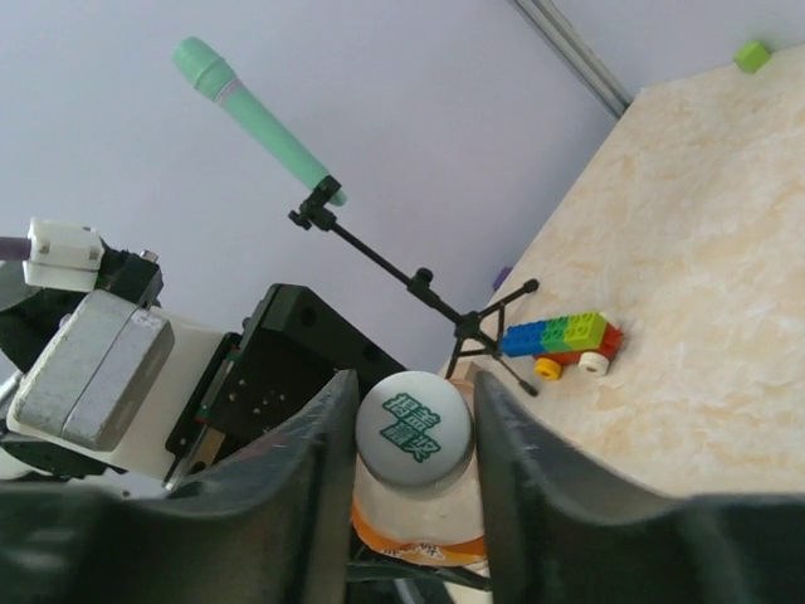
Operator: Could you tell me how far to the left or right the white cap seen at x=411, y=425 is from the fingers?
Robot: 0.1 cm to the left.
Operator: how much further forward from the gripper tips to the little toy brick car seen at x=560, y=337
Robot: I'd say 25.0 cm.
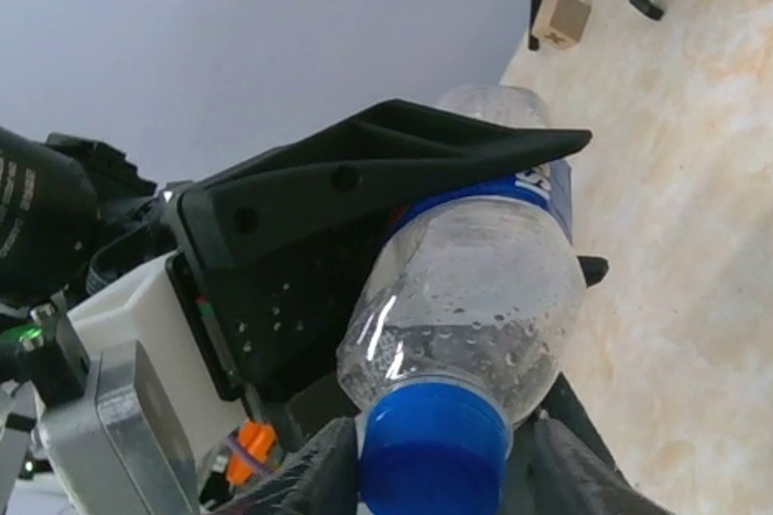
Operator: Could you tell me how far to the left or right the labelled bottle seen at x=469, y=289 is from the fingers?
Robot: 0.5 cm to the right.
Operator: how much further forward from the gripper tips to the labelled bottle seen at x=469, y=289
Robot: I'd say 4.1 cm.
